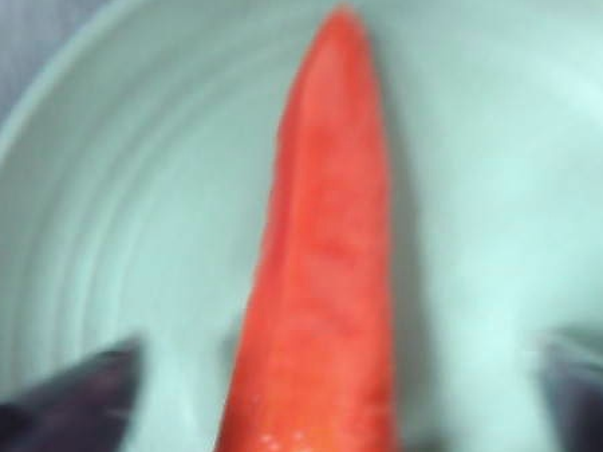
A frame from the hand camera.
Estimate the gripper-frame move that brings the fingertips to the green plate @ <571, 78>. Move the gripper 5.9cm to the right, 5.3cm up and 4.5cm forward.
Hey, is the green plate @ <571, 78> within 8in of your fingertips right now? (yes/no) Yes.
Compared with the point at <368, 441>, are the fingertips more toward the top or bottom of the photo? The fingertips are closer to the top edge than the point at <368, 441>.
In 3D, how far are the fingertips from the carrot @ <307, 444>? About 2.7cm from the carrot @ <307, 444>.
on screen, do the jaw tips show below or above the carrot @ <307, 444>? The jaw tips appear above the carrot @ <307, 444> in the photo.
